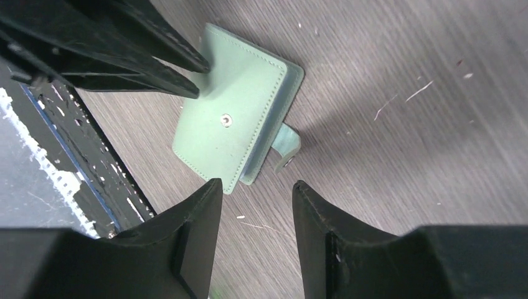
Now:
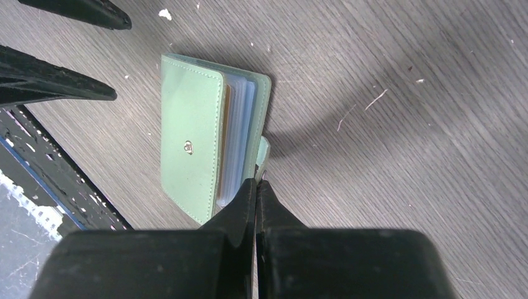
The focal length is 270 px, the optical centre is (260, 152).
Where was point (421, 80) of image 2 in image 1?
[470, 75]
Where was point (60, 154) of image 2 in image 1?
[88, 121]
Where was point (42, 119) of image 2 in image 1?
hidden
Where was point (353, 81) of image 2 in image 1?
[398, 71]
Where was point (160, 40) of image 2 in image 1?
[207, 14]
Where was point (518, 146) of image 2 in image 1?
out of view
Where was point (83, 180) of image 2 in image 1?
[106, 148]
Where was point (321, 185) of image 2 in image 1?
[349, 174]
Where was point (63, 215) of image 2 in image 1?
[81, 182]
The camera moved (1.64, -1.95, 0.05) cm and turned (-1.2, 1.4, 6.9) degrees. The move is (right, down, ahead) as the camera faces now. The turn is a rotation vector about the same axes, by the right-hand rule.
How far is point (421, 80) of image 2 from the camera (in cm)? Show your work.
Match in image 1: (470, 75)
Lens distortion: small
Corrected for the turn = (470, 75) rotated by (1.2, -1.4, -6.9) degrees = (450, 46)
Shift in y = 46 - 80 = -34 px
Pixels from centre = 46 - 152 = -106 px
Depth = (focal length × move down - pixels from centre × move ahead) / shift = (270 × (-1.95) - (-106) × 0.05) / (-34) = (-526.5 - (-5.3)) / (-34) = -521.2 / (-34) = 15.3 cm
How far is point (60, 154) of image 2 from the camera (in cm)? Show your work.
Match in image 1: (88, 121)
Lens distortion: small
Corrected for the turn = (88, 121) rotated by (1.2, -1.4, -6.9) degrees = (75, 136)
Shift in y = 136 - 154 = -18 px
Pixels from centre = 136 - 152 = -16 px
Depth = (focal length × move down - pixels from centre × move ahead) / shift = (270 × (-1.95) - (-16) × 0.05) / (-18) = (-526.5 - (-0.8)) / (-18) = -525.7 / (-18) = 29.2 cm
